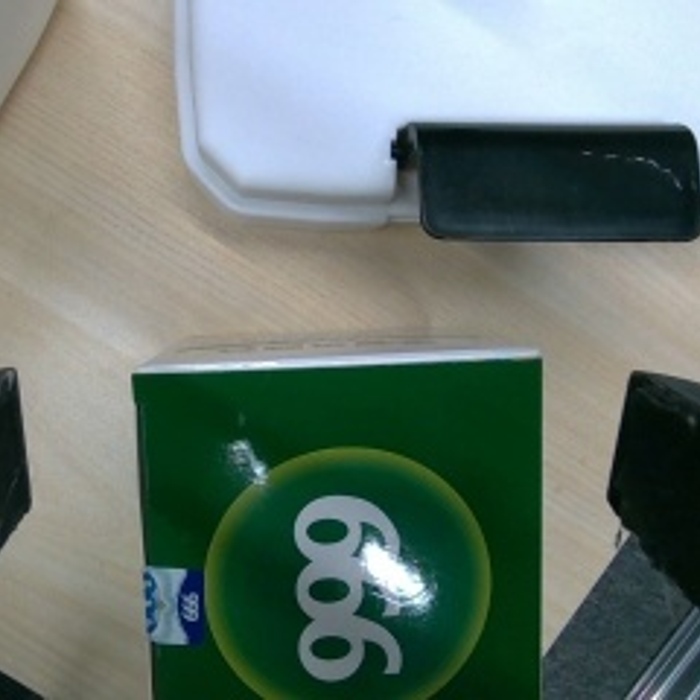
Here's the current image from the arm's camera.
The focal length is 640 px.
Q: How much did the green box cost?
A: I can't tell its price from a photo.
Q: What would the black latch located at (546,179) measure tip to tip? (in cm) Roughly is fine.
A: 7 cm
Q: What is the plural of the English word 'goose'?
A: Geese
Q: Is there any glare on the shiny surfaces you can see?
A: Yes, bright glare spots
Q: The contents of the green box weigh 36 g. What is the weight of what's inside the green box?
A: 36 g
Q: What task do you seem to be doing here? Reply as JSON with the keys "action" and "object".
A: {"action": "possibly picking up", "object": "green box"}
